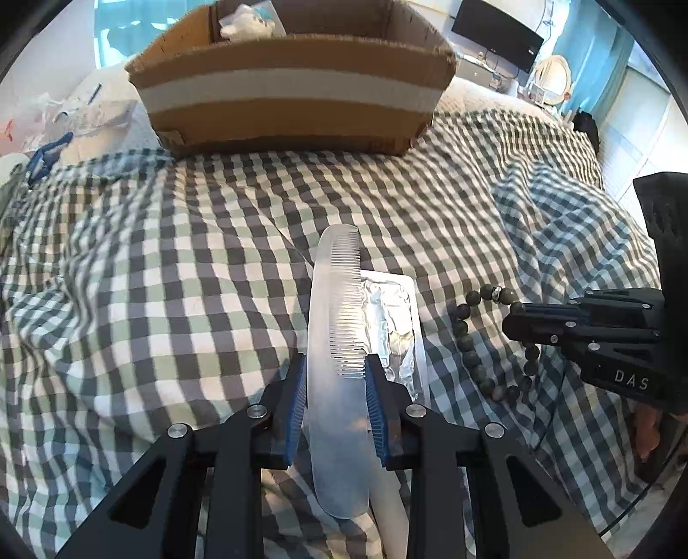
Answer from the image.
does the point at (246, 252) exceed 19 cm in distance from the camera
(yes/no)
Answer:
no
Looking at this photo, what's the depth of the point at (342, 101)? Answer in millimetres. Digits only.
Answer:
176
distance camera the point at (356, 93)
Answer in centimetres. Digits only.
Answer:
16.8
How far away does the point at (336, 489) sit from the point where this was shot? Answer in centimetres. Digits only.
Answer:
9.1
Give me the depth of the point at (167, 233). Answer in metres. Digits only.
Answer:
0.121
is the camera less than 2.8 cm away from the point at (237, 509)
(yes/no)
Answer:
no
